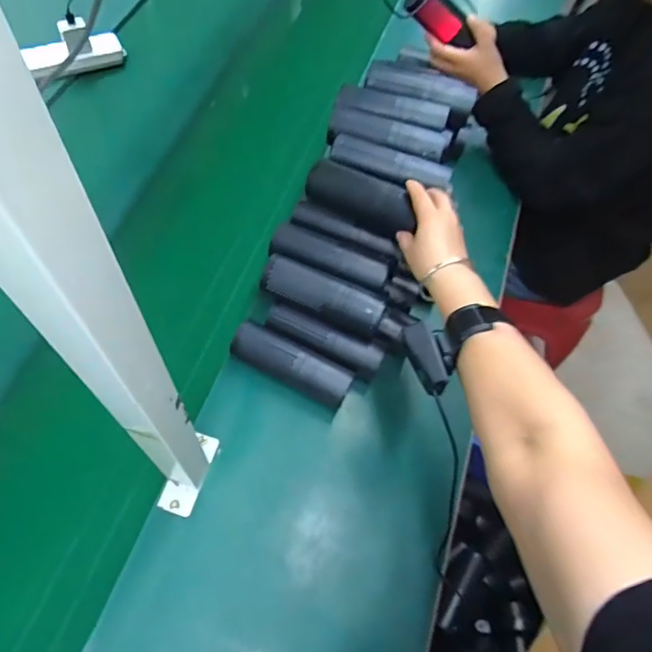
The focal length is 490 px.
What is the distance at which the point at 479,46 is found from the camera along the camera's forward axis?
85.3 centimetres

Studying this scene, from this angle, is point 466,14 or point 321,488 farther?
point 466,14

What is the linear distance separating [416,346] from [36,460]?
18.72 inches

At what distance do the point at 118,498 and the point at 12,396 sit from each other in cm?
18.5

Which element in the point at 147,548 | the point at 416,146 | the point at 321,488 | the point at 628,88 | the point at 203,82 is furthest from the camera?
the point at 203,82

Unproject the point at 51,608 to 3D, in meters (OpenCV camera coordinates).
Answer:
(-0.310, 0.319, 0.506)

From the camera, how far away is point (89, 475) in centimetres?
57.3

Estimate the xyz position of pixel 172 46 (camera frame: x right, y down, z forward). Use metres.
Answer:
(-0.314, -0.565, 1.015)

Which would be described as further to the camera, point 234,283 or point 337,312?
point 234,283

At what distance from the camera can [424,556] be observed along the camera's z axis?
57.1 cm

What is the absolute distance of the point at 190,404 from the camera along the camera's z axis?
0.65 meters

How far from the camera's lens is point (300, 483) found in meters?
0.60

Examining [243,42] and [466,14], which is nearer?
[466,14]

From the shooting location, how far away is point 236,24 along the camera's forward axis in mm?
1072

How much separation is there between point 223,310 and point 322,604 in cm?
41.5

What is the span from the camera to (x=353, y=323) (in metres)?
0.61

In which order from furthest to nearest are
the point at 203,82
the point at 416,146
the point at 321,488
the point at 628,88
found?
1. the point at 203,82
2. the point at 628,88
3. the point at 416,146
4. the point at 321,488

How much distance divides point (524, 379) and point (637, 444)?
3.265ft

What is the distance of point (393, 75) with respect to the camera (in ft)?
2.62

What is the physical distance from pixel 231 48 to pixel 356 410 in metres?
0.82

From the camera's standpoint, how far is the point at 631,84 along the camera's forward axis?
2.659 ft

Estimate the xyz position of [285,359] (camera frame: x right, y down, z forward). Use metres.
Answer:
(-0.052, 0.044, 0.617)

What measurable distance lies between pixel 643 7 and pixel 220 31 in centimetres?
75.4
